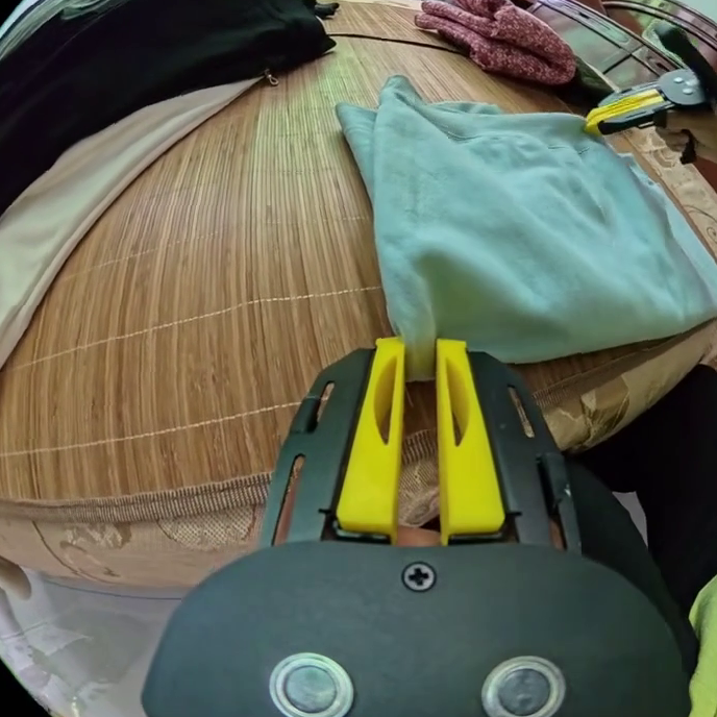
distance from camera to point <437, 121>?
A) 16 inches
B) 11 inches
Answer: B)
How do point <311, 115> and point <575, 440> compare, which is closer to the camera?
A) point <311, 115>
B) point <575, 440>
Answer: B)
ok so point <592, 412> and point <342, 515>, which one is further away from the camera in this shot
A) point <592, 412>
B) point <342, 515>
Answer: A)
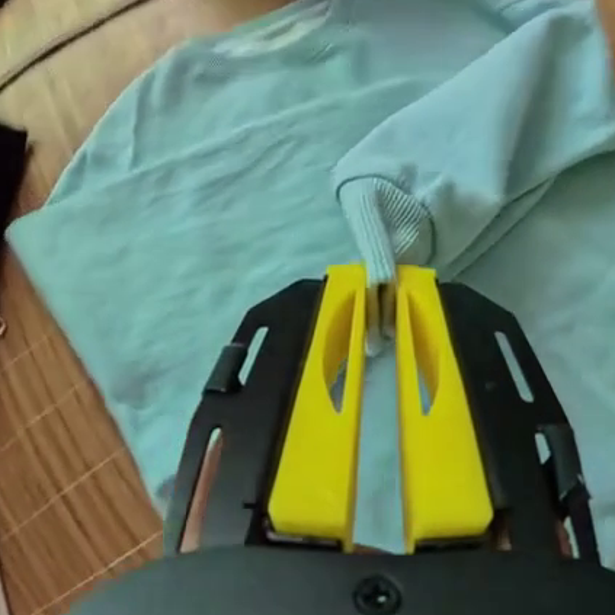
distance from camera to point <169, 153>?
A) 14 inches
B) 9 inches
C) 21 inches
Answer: A)
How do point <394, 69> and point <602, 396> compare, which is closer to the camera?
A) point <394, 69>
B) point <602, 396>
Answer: B)
